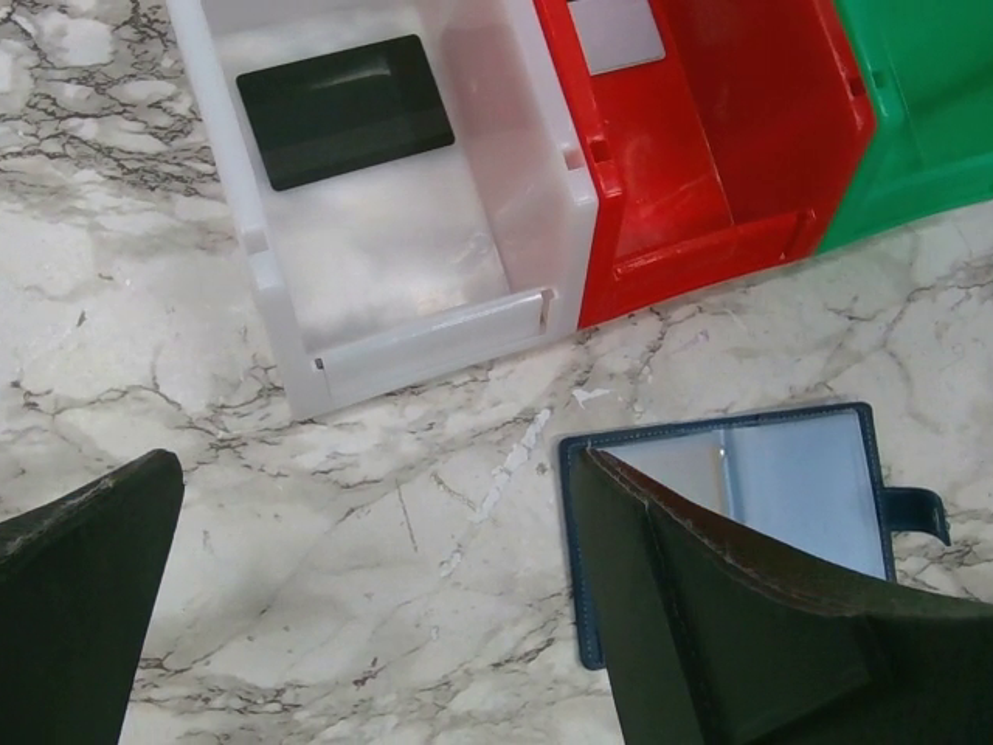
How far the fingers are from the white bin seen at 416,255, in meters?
about 0.165 m
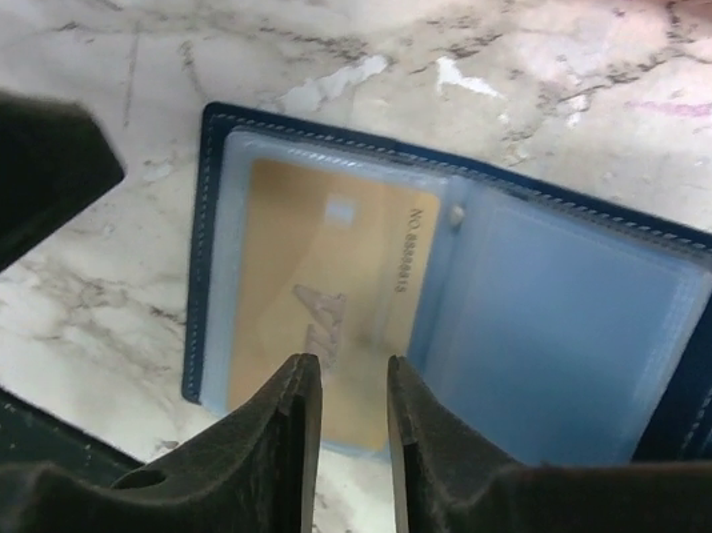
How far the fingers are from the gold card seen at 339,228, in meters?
about 0.041 m
